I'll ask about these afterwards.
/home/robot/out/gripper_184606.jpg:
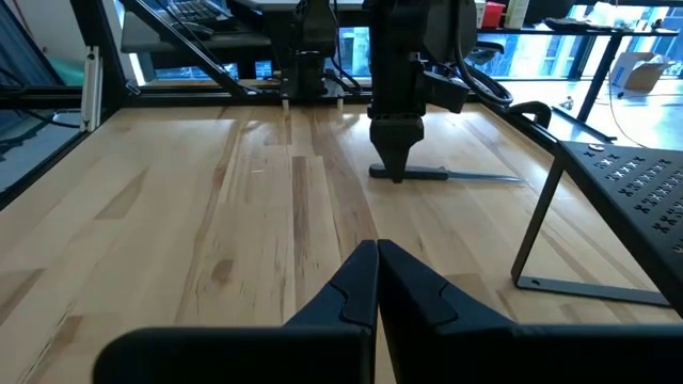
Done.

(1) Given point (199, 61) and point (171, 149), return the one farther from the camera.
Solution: Point (199, 61), I'd say.
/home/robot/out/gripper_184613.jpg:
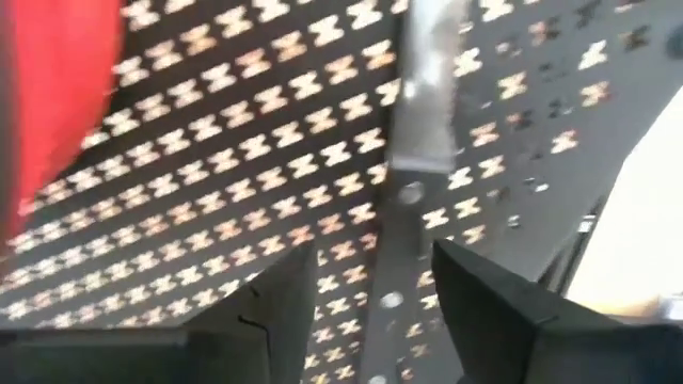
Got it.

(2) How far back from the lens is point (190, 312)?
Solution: Looks like 12.4 centimeters.
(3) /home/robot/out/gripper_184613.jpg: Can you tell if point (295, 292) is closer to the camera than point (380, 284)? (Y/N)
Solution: Y
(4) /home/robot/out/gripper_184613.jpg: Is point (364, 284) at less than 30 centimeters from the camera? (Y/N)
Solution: Y
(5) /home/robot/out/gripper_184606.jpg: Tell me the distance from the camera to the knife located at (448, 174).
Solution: The camera is 47.5 centimeters from the knife located at (448, 174).
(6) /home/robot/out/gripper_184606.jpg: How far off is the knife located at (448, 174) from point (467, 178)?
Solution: 2.7 centimeters or so.
